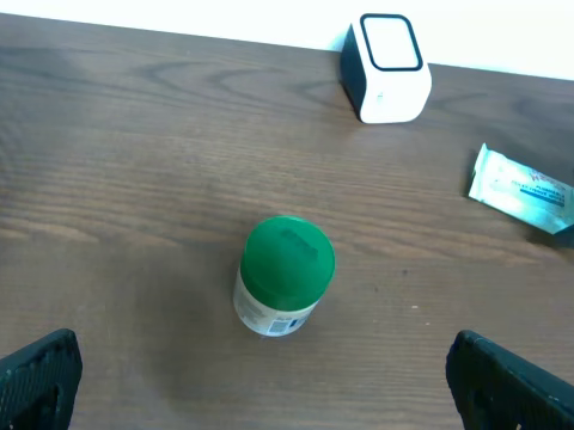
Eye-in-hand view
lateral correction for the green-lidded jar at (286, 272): right
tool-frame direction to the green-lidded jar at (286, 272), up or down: down
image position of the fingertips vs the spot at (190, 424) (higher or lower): higher
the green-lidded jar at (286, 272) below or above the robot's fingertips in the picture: above
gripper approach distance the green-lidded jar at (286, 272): 15 centimeters
